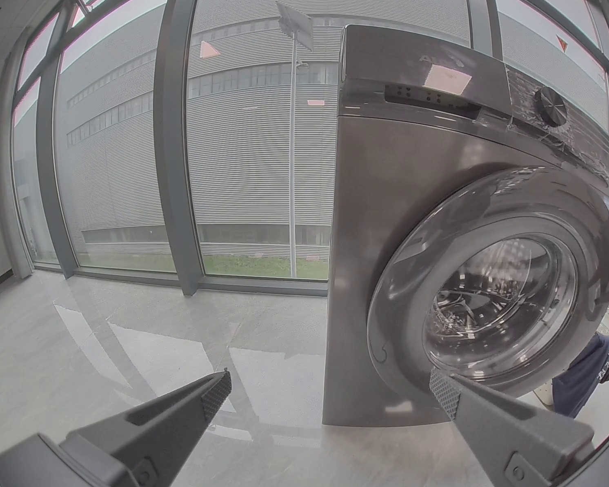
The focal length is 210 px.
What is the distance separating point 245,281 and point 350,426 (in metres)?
0.92

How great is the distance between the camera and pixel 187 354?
0.73m

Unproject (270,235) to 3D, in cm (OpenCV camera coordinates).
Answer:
(-18.1, -4.2, 111.7)

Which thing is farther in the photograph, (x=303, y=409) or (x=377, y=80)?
(x=303, y=409)

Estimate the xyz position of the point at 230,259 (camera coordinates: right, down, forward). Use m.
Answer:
(-0.426, 0.088, 1.203)

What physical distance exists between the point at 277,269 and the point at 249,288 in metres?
0.19

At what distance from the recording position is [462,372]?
0.32m

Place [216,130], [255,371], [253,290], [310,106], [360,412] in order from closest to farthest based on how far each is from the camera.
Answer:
[360,412]
[255,371]
[310,106]
[216,130]
[253,290]

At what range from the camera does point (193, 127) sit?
0.97 metres

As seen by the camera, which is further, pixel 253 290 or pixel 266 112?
pixel 253 290

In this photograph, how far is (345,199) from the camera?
258 mm

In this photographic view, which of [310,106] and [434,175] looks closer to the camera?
[434,175]

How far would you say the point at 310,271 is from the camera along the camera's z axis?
45.74 inches

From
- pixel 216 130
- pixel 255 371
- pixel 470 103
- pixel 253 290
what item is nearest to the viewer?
pixel 470 103

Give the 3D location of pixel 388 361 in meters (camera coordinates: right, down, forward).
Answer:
(0.137, 0.194, 0.300)

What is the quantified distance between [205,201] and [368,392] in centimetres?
112.6

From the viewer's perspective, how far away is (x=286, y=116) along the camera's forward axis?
0.91 metres

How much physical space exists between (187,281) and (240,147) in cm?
76.1

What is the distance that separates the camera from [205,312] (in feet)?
3.25

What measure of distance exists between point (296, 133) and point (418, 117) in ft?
2.69

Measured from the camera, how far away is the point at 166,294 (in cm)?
113.6

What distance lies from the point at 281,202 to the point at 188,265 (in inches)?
24.45

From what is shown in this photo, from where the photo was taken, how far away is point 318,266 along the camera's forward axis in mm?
1146
